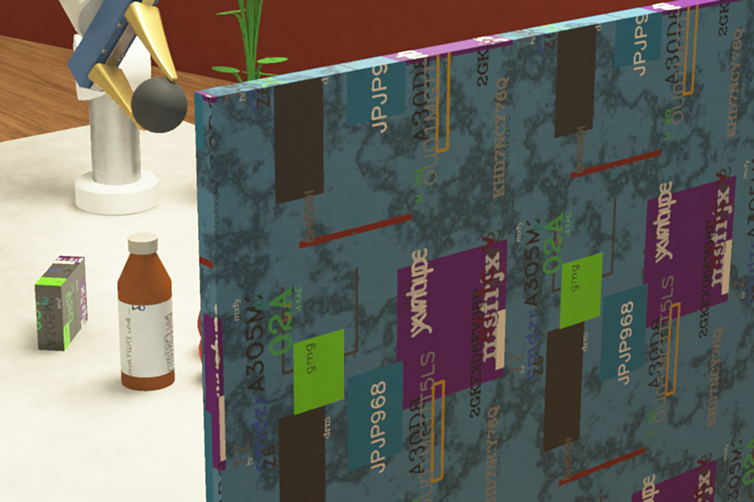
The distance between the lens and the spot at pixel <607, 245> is 1.52 meters.
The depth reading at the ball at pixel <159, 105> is 1.88 meters.
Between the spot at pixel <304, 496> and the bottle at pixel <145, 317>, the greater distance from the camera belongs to the bottle at pixel <145, 317>.
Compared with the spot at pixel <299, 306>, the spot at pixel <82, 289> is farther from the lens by 0.71 meters.
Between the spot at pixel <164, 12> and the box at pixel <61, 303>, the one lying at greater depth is the spot at pixel <164, 12>.
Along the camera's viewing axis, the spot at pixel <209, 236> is 1.27 meters out.
